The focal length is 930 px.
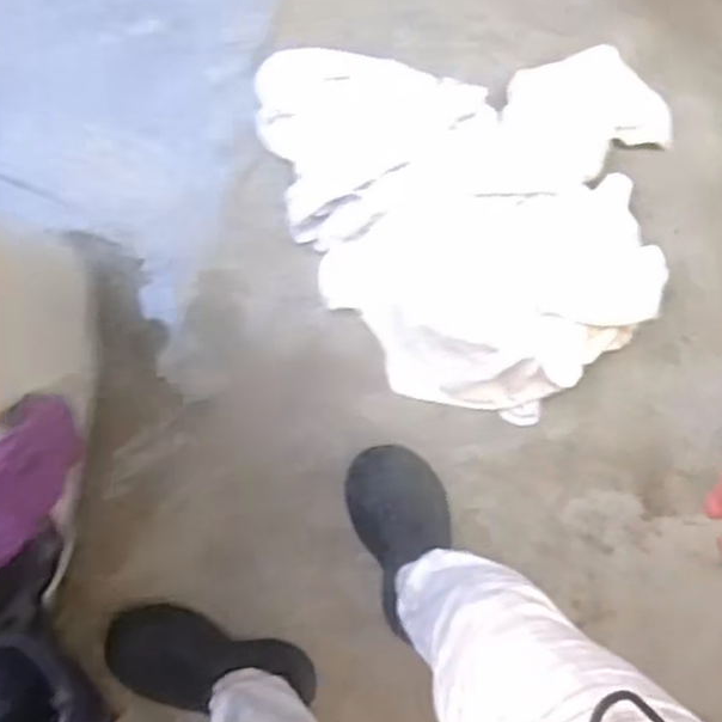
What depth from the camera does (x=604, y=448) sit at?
3.821 ft

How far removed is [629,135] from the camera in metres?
1.102

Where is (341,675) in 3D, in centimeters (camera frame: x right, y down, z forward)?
(-2.3, 37.5, 109.6)

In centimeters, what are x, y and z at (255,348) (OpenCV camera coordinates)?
(-12.5, -1.5, 109.5)

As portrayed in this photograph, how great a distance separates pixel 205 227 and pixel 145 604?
44.4 centimetres

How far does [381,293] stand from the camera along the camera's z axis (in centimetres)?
106.9

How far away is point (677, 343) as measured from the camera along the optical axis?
3.782 ft

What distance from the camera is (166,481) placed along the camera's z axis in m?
1.087

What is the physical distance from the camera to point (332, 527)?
3.644 ft

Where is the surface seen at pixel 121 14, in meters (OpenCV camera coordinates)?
(-0.271, -0.391, 1.057)

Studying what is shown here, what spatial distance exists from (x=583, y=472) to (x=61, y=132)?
2.427 feet

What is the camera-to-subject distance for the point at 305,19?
1.109 metres

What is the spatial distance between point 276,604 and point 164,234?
45.5 centimetres

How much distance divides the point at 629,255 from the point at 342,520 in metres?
0.453

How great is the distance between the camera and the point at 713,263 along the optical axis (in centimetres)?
115.4

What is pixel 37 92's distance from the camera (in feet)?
3.413

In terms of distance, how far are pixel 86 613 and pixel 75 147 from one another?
1.742 ft

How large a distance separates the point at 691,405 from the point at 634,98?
380 millimetres
